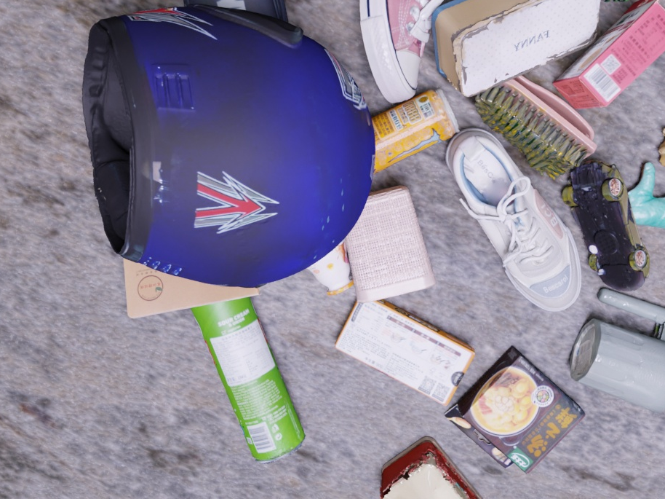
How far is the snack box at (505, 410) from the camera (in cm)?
81.7
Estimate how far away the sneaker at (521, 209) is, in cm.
74.7
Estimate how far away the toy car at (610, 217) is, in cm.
76.2
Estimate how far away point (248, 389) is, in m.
0.75
